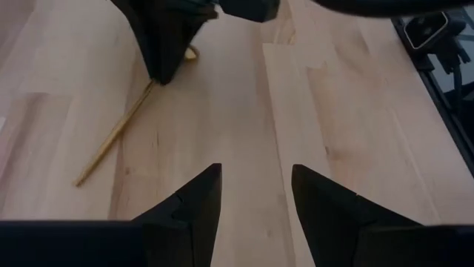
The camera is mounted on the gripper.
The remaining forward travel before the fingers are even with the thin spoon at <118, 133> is 0.097 m.
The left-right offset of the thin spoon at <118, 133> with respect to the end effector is 0.114 m left.
